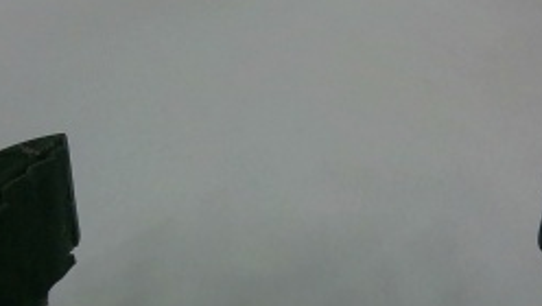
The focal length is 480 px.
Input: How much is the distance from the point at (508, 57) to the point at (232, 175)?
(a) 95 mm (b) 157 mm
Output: (b)
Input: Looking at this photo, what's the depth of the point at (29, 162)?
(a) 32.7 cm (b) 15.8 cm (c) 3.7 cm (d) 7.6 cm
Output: (d)
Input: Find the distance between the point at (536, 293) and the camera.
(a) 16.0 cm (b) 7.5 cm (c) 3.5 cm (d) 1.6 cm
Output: (a)
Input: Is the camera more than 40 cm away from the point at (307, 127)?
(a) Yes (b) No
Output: (b)
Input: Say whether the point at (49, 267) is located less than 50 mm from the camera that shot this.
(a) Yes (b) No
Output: (b)
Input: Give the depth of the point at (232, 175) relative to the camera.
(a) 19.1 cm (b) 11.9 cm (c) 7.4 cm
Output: (a)
